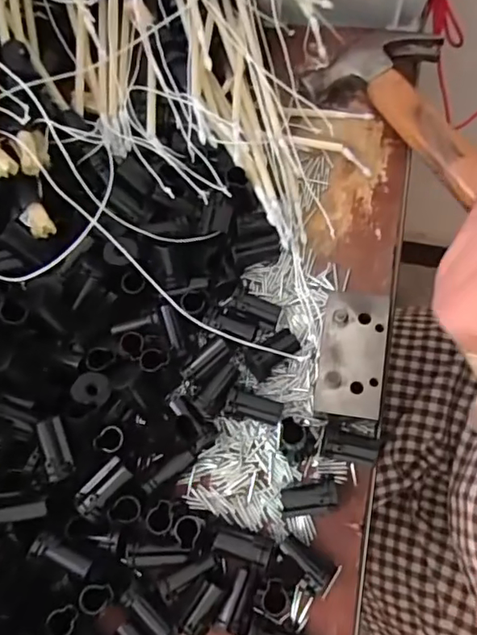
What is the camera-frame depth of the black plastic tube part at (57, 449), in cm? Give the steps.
Opposite edges: (46, 419), (63, 479)
True size parallel to the image plane ≈ 3.7 cm
Size in pixels = sqrt((63 - 46)^2 + (479 - 419)^2) = 62 px
Focal length ≈ 530 px
Depth = focal length * true size / size in pixels = 530 * 3.7 / 62 = 31.6 cm
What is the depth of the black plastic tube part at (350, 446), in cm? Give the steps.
Opposite edges: (322, 441), (378, 454)
True size parallel to the image plane ≈ 3.7 cm
Size in pixels = sqrt((378 - 322)^2 + (454 - 441)^2) = 57 px
Depth = focal length * true size / size in pixels = 530 * 3.7 / 57 = 34.4 cm
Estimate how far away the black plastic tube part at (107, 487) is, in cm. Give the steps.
Opposite edges: (124, 464), (78, 511)
True size parallel to the image plane ≈ 3.9 cm
Size in pixels = sqrt((124 - 78)^2 + (511 - 464)^2) = 66 px
Depth = focal length * true size / size in pixels = 530 * 3.9 / 66 = 31.3 cm
